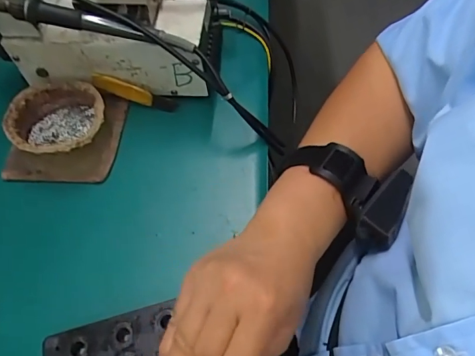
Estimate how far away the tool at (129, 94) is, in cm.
42.4
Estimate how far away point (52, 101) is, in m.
0.379
